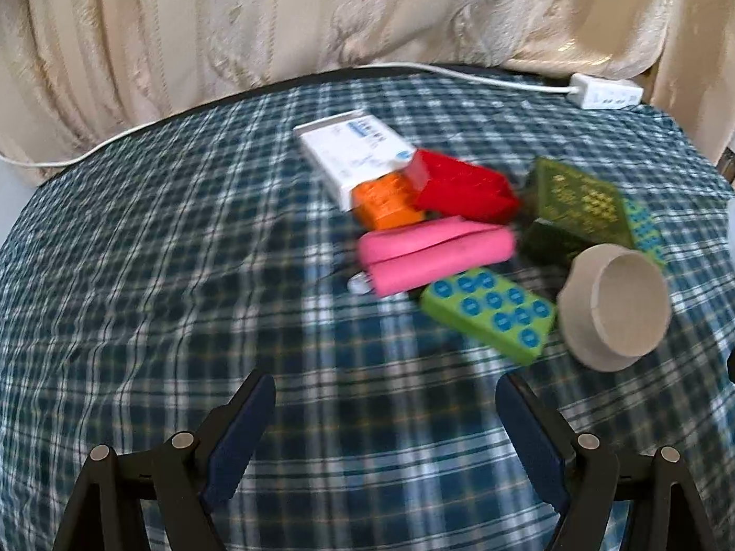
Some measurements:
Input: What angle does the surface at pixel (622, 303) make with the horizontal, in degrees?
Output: 24
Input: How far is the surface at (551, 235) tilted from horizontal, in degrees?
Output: 90
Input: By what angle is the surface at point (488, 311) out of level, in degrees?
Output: 1
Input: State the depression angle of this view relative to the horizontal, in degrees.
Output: 53
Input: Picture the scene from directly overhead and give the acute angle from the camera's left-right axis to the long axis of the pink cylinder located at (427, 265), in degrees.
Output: 21
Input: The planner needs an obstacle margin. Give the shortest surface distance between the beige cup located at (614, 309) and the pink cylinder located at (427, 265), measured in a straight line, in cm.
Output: 3
